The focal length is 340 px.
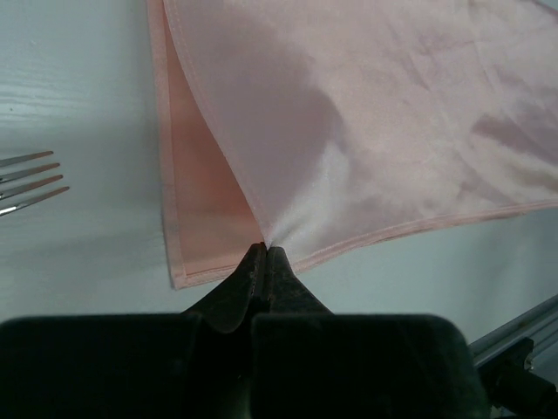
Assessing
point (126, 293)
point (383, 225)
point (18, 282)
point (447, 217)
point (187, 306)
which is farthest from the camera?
point (447, 217)

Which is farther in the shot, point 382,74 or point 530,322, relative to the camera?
point 530,322

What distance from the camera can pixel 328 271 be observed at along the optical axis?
0.922ft

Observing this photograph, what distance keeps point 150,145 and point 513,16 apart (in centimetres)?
36.1

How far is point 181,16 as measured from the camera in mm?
182

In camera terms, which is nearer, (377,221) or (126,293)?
(126,293)

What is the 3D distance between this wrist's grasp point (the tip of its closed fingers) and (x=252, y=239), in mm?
83

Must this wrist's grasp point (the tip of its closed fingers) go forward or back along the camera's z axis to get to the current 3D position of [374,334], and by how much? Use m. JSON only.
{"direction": "back", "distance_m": 0.117}

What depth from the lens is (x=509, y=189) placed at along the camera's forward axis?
376 mm

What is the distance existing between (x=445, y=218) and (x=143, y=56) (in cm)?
29.8

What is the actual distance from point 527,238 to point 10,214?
57.4cm

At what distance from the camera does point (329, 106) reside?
0.759 ft

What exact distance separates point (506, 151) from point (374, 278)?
20.0 cm

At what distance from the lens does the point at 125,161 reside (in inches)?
7.31

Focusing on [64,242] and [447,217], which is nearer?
[64,242]

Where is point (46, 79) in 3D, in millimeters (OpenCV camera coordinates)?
(-112, -64, 161)

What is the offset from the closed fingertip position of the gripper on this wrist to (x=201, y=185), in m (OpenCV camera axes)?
(-0.043, -0.034, 0.059)

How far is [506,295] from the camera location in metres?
0.47

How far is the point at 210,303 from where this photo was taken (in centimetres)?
8.5

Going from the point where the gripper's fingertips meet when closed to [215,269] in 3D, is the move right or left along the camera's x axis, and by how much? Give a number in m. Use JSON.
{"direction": "left", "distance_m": 0.037}

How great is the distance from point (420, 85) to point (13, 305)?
311mm

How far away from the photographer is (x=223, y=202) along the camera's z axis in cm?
21.7

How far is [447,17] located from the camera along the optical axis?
10.99 inches

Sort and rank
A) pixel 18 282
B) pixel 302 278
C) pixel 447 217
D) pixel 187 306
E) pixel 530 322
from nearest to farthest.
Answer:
1. pixel 18 282
2. pixel 187 306
3. pixel 302 278
4. pixel 447 217
5. pixel 530 322

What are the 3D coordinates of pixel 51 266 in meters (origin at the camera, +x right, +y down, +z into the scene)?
(-0.119, 0.027, 0.176)

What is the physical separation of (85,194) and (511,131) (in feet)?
1.28

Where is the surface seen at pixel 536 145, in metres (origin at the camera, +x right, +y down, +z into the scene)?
(0.285, -0.077, 0.376)
